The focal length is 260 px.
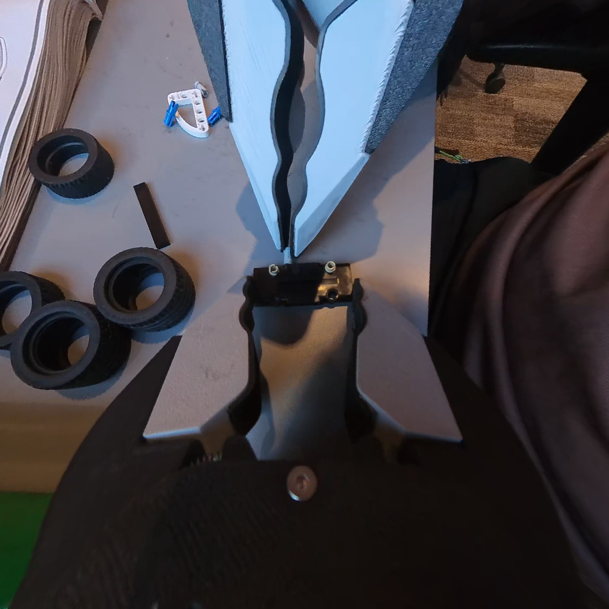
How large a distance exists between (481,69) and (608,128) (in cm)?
122.9

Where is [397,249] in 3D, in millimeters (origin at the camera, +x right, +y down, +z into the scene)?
(58, -34, 160)

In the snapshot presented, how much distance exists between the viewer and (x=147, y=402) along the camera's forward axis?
0.225 feet

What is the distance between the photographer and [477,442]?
0.060 metres

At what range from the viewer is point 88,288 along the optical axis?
0.152m

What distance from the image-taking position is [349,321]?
14.9cm

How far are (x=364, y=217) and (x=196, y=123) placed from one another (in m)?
0.137

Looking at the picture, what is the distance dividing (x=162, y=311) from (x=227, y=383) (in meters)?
0.074

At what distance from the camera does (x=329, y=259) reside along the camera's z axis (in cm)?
15.8

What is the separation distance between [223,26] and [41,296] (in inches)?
6.01

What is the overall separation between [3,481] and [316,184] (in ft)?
0.691

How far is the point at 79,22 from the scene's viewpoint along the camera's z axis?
0.609ft

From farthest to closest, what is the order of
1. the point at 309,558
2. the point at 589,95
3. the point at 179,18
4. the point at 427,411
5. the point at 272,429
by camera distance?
1. the point at 589,95
2. the point at 179,18
3. the point at 272,429
4. the point at 427,411
5. the point at 309,558

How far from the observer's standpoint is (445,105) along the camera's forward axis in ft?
3.439

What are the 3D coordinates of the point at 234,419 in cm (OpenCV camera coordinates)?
(-1.9, 3.1, 6.9)

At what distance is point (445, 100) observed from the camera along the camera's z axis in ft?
3.459

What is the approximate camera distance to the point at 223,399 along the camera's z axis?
69 millimetres

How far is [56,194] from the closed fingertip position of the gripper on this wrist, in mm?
172

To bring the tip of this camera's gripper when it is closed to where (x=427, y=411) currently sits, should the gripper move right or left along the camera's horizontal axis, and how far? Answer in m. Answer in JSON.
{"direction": "right", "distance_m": 0.032}

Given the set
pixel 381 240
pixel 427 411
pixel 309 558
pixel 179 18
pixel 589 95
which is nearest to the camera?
pixel 309 558

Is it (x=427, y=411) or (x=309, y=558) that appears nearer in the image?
(x=309, y=558)

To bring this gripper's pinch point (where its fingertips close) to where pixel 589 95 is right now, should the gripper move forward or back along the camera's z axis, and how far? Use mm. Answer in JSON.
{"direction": "forward", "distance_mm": 110}

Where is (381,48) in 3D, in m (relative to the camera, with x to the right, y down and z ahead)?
(0.025, -0.083, 0.083)

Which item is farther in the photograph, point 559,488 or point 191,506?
point 559,488

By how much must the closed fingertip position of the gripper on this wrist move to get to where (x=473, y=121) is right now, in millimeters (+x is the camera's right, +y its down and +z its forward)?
(681, -721, 878)

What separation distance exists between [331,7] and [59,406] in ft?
0.720

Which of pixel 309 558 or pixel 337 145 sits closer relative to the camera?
pixel 309 558
